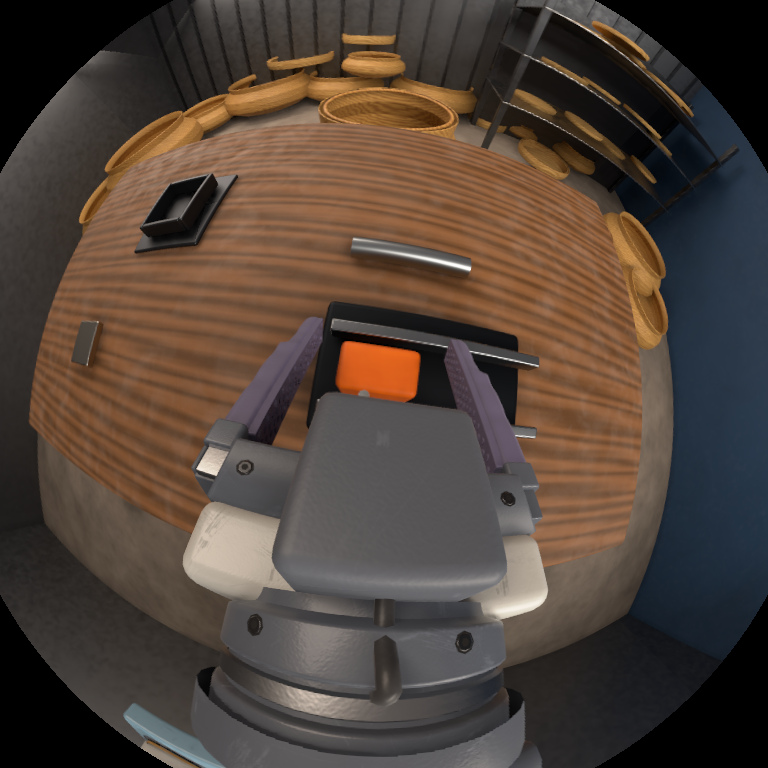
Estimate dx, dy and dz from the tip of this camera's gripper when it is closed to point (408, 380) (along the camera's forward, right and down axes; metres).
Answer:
(-0.008, 0.014, 0.026)

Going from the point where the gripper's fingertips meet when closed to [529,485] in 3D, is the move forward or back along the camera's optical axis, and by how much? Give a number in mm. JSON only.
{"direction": "back", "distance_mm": 92}

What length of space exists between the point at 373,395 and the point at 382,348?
0.104 ft

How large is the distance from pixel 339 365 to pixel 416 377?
47mm

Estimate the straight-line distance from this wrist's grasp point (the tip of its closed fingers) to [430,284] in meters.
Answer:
0.145

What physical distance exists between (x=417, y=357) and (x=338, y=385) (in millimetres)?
51

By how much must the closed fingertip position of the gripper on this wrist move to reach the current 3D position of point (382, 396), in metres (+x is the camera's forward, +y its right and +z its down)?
(0.003, -0.002, 0.037)

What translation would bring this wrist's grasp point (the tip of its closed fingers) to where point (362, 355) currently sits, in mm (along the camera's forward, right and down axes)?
(-8, -14, 11)

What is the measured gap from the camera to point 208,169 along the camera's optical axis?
0.287 m

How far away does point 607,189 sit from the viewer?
1.579 metres

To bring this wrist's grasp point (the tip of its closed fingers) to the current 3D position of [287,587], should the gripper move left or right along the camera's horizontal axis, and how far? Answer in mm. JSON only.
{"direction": "left", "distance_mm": 19}

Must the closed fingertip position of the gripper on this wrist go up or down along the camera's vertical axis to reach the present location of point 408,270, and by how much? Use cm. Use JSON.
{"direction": "up", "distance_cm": 9.8}

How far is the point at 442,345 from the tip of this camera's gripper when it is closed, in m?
0.054

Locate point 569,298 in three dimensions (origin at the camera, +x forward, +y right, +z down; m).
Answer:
(0.294, 0.261, -0.120)

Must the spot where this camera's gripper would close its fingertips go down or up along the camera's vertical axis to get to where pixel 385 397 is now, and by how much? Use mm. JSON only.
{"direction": "down", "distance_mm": 37}

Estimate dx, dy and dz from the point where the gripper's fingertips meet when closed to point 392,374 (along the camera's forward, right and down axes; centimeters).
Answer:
(-0.8, 0.4, 2.3)

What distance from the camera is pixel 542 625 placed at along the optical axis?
900 millimetres

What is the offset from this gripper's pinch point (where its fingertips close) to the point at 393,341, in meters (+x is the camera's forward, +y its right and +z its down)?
(0.035, 0.006, -0.004)

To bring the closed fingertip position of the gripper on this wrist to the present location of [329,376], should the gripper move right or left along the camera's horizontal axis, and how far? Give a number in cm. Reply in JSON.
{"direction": "left", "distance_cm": 4.4}

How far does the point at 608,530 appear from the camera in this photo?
0.812ft
